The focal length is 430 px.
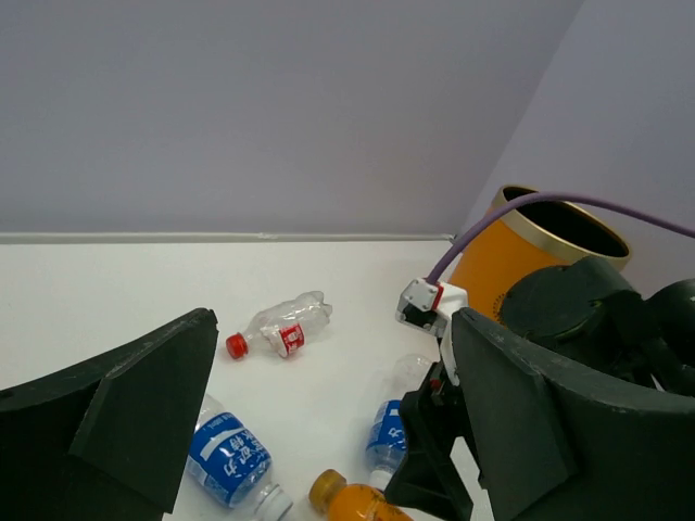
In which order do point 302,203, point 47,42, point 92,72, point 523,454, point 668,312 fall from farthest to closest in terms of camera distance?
1. point 302,203
2. point 92,72
3. point 47,42
4. point 668,312
5. point 523,454

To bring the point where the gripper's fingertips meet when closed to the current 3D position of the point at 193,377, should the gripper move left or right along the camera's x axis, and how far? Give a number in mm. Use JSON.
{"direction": "left", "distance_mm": 41}

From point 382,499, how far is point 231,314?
0.342 meters

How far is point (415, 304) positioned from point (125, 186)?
568 mm

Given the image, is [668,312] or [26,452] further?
[668,312]

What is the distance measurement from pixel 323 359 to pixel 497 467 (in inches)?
20.58

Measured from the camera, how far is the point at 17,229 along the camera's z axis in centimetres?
64.0

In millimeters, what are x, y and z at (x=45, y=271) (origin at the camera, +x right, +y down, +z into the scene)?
(-423, 7, 582)

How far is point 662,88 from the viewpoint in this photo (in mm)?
734

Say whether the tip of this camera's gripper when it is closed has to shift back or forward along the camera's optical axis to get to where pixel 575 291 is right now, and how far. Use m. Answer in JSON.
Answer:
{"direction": "forward", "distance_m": 0.088}

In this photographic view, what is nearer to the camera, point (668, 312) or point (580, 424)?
point (580, 424)

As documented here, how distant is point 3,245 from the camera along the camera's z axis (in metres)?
0.599

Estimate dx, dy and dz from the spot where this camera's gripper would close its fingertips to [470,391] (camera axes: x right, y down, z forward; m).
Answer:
(0.043, 0.022, -0.019)

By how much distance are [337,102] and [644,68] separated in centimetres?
55.6

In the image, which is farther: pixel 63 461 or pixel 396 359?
pixel 396 359

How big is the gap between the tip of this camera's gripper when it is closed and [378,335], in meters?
0.563

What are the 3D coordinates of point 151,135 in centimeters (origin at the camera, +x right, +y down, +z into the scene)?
(-30.4, -20.1, 64.3)

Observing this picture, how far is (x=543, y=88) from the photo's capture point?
925 millimetres

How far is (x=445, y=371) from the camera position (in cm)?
30.8

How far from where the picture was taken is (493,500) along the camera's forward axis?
0.111 meters

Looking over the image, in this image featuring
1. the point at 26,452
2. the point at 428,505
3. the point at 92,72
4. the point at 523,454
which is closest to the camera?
the point at 26,452

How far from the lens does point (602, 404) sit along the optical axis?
65 mm

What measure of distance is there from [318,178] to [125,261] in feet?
1.231

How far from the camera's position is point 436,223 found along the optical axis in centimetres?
108.1

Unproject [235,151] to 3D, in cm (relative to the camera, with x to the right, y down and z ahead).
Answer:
(-19.6, -19.6, 72.0)

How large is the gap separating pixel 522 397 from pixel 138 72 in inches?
26.10

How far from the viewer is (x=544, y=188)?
934 mm
